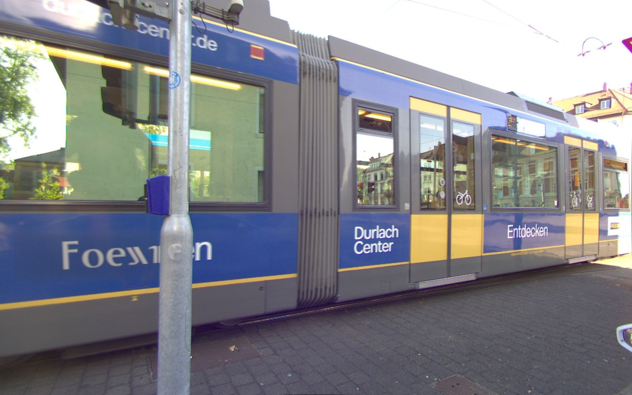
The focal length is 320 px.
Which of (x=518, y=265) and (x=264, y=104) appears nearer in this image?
(x=264, y=104)

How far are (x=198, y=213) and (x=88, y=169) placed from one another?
2.82ft

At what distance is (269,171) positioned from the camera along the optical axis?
10.8 ft

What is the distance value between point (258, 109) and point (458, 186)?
3.14 meters

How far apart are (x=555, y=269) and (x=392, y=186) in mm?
5236

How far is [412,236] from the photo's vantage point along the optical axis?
4.24m

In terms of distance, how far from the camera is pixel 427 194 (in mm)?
4380

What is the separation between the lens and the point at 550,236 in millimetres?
6146

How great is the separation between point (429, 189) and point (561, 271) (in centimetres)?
445

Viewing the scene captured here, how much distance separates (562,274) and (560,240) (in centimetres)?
66

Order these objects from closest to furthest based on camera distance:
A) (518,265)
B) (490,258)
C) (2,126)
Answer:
(2,126), (490,258), (518,265)

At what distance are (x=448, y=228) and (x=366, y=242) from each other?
150 centimetres

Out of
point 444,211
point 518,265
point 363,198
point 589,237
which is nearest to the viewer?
point 363,198

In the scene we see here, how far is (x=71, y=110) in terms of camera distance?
112 inches

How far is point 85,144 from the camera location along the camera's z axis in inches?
113

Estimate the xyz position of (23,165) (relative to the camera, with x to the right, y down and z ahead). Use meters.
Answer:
(-2.41, -0.27, 2.65)

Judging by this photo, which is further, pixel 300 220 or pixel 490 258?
pixel 490 258

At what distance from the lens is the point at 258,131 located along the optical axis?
3.19 m

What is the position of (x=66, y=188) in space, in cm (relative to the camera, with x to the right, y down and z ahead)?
(-214, -9, 276)

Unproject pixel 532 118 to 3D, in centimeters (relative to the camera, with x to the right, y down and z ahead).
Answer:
(391, -142, 592)

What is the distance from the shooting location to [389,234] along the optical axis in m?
4.02

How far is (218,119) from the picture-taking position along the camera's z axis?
2.96 metres

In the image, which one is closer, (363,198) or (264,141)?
(264,141)
